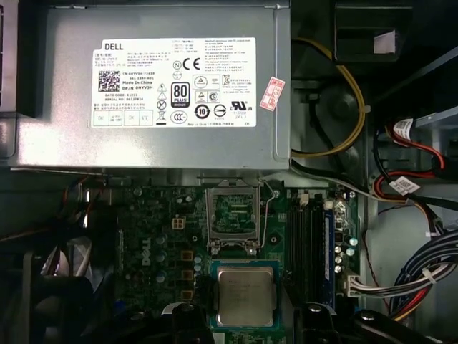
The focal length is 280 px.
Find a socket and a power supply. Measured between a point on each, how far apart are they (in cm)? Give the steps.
Socket: pixel (232, 216), depth: about 27.1 cm
Power supply: pixel (158, 86), depth: about 13.2 cm
Difference in the image plane: about 8.8 cm
Depth difference = 27.1 - 13.2 = 13.9 cm
Distance = sqrt(difference in the image plane^2 + depth difference^2) = sqrt(8.8^2 + 13.9^2) = 16.5 cm
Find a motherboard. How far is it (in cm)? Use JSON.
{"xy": [158, 244], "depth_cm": 27.1}
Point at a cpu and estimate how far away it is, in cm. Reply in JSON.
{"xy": [245, 295], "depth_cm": 15.2}
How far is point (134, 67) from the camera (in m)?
0.133
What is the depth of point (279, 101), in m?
0.131
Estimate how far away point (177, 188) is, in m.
0.274
